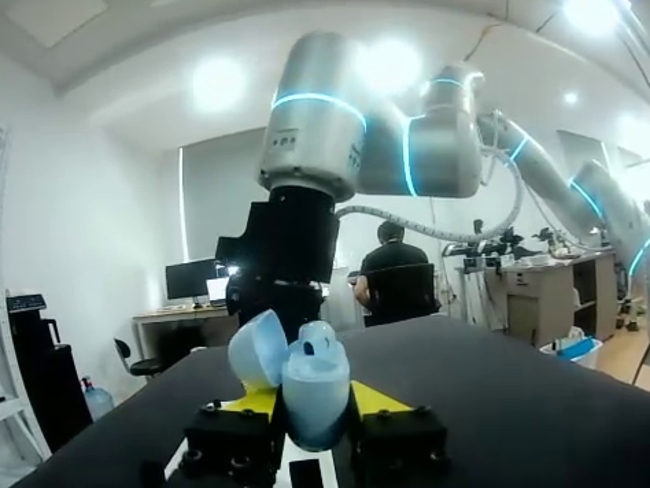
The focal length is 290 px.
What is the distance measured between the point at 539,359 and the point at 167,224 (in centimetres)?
323.0

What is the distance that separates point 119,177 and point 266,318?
2817 millimetres

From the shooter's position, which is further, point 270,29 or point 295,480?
point 270,29

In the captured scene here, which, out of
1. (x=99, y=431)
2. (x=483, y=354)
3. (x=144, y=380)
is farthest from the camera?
(x=144, y=380)

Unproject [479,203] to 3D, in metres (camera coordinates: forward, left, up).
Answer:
(2.789, -1.661, 0.472)

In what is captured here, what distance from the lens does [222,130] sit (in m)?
2.766

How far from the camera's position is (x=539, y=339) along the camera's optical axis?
4.199ft

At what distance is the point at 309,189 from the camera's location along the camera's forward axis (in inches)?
9.33

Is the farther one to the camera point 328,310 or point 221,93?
point 328,310

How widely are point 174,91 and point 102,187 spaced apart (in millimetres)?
1001

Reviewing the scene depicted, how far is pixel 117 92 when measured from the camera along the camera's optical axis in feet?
5.189

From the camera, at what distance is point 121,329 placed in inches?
73.20

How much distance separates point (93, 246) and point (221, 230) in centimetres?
131.2

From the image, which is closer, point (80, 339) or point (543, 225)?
point (80, 339)

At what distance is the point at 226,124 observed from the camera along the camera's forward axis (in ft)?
8.717

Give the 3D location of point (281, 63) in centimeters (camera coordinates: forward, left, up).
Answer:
(192.8, 31.9, 142.6)

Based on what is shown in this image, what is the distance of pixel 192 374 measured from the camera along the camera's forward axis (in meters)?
0.481

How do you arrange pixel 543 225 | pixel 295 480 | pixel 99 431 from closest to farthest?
pixel 295 480 → pixel 99 431 → pixel 543 225

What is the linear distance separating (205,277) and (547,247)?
3.257 meters

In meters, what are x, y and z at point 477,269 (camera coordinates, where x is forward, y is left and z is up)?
(2.045, -1.207, -0.173)

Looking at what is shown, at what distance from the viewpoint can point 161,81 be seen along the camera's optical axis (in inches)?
67.11

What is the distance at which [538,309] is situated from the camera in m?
1.327

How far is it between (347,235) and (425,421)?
276.8 centimetres
